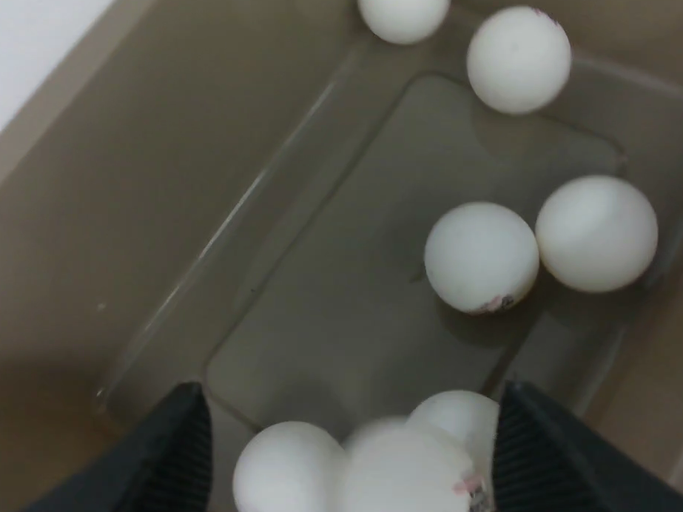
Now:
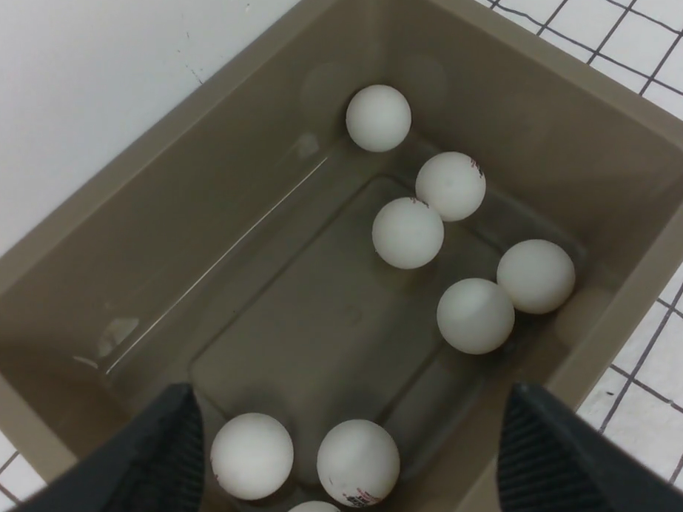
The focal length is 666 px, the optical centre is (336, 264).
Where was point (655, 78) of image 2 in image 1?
out of view
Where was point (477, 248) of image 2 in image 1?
[579, 143]
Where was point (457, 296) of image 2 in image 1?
[564, 208]
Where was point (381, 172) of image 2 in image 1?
[422, 70]
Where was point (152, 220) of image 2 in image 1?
[104, 175]
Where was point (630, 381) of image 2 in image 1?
out of view
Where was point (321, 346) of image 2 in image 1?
[375, 316]
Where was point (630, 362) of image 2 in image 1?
out of view
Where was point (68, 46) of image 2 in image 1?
out of view
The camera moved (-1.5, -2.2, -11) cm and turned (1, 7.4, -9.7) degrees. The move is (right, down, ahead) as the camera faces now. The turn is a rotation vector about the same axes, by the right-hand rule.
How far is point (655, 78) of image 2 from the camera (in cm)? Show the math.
In image 1: out of view, so can't triangulate
Depth by eye ≈ 46.3 cm
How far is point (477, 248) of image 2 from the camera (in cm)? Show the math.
In image 1: (579, 143)
Lens distortion: small
Without the rotation = (579, 143) rotated by (-1, -7.4, 9.7) degrees = (500, 193)
Shift in y = 193 − 248 = -55 px
Pixels from centre = 193 − 264 = -71 px
Depth = (focal length × move down − pixels from centre × move ahead) / shift = (666 × (-2.2) − (-71) × (-11)) / (-55) = (-1465.2 − 781) / (-55) = -2246.2 / (-55) = 40.8 cm
